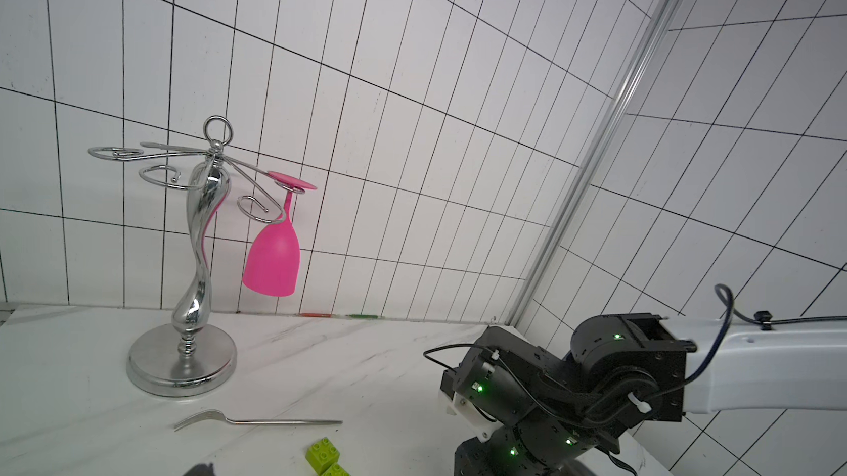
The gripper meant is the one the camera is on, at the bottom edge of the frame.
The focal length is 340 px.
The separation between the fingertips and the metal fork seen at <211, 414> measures 441 millimeters.
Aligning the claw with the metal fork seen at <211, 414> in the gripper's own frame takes 224 millimeters left and 266 millimeters down.
